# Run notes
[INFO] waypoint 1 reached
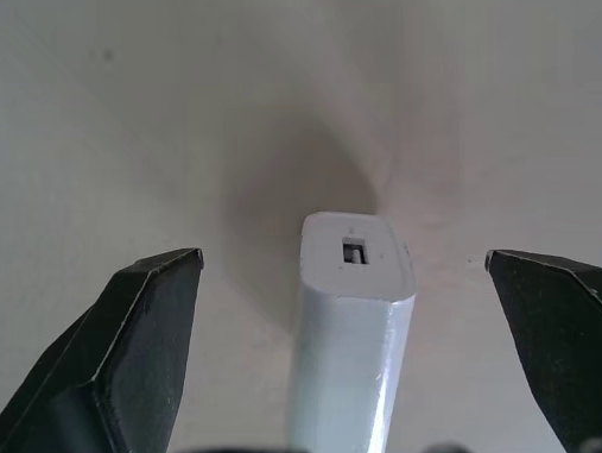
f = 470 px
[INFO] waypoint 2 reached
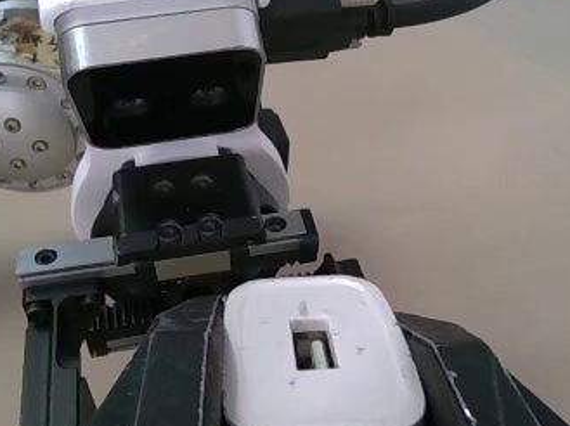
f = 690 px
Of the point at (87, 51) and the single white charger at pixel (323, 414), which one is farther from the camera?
point at (87, 51)

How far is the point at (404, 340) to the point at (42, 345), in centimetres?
10.5

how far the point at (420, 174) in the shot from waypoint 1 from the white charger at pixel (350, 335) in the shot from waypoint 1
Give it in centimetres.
5.0

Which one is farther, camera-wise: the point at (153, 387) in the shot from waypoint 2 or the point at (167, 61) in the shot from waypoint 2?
point at (167, 61) in the shot from waypoint 2

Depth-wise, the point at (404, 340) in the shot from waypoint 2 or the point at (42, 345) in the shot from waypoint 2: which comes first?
point at (404, 340) in the shot from waypoint 2

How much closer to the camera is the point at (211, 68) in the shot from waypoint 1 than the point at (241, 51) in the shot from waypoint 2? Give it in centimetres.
3.0

